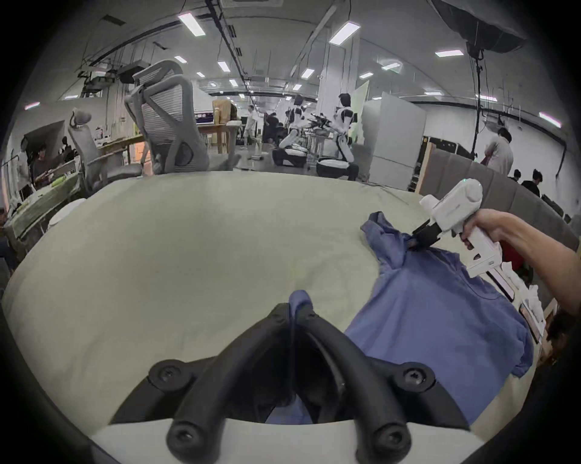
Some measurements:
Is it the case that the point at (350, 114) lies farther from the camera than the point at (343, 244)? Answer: Yes
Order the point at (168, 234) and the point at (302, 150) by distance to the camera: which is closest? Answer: The point at (168, 234)
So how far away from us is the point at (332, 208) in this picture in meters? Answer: Approx. 0.50 metres
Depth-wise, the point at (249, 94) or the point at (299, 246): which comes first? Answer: The point at (299, 246)
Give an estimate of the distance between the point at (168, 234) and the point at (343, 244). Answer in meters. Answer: Approx. 0.37 metres
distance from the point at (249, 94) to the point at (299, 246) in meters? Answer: Approx. 7.46 metres
